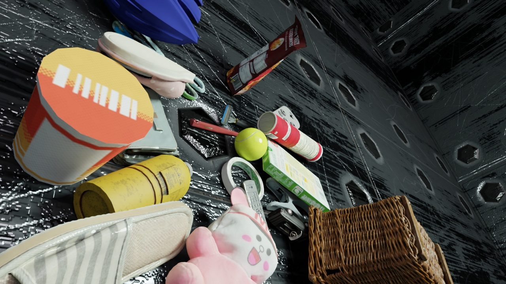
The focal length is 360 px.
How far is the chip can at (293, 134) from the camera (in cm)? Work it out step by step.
Edge pixels: (259, 116), (320, 158)
True size across the line of sight ≈ 17.0 cm
Size in pixels = √((320 - 259)² + (158 - 116)²) = 74 px
Distance from the camera = focal length · true size / size in pixels = 360 · 17.0 / 74 = 82.7 cm
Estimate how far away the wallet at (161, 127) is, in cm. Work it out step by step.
Edge pixels: (146, 88), (146, 159)
True size across the line of sight ≈ 10.8 cm
Size in pixels = 159 - 88 = 71 px
Distance from the camera = focal length · true size / size in pixels = 360 · 10.8 / 71 = 54.8 cm
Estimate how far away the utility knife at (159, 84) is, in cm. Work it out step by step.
Edge pixels: (117, 20), (174, 98)
True size across the line of sight ≈ 17.8 cm
Size in pixels = √((174 - 117)² + (98 - 20)²) = 97 px
Distance from the camera = focal length · true size / size in pixels = 360 · 17.8 / 97 = 66.1 cm
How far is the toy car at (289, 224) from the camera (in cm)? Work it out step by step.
Edge pixels: (274, 210), (304, 238)
True size across the line of sight ≈ 7.7 cm
Size in pixels = √((304 - 274)² + (238 - 210)²) = 41 px
Distance from the camera = focal length · true size / size in pixels = 360 · 7.7 / 41 = 67.6 cm
